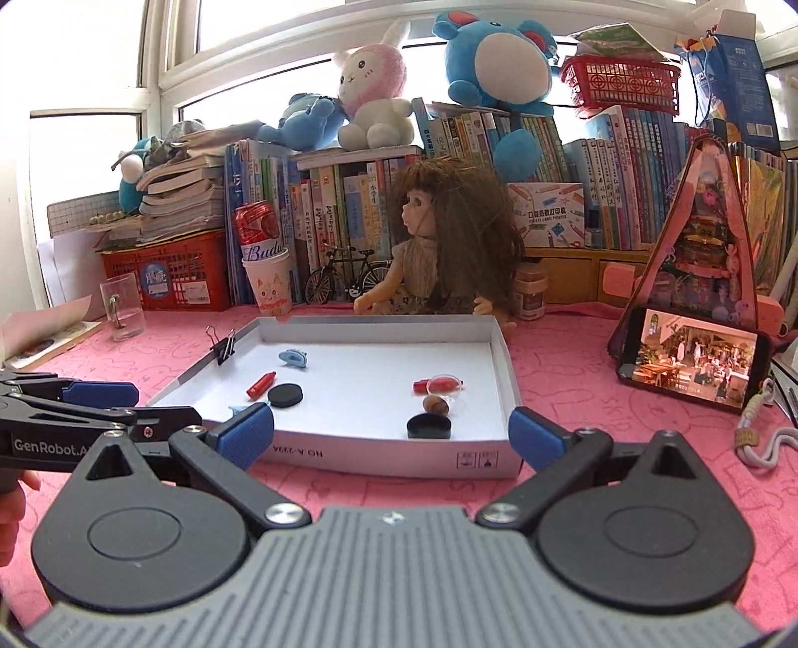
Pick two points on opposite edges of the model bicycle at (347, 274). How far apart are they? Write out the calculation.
Actual span ~ 7.9 cm
Edge pixels: (347, 248), (347, 294)
Span in the image = 294 - 248 = 46 px
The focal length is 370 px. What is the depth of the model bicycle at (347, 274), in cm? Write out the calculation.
Depth = focal length * actual span / span in the image = 370 * 7.9 / 46 = 63.5 cm
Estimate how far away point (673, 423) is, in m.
0.24
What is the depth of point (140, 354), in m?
0.45
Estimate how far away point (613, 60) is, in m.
0.41
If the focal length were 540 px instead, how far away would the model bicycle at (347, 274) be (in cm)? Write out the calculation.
Depth = focal length * actual span / span in the image = 540 * 7.9 / 46 = 92.7 cm
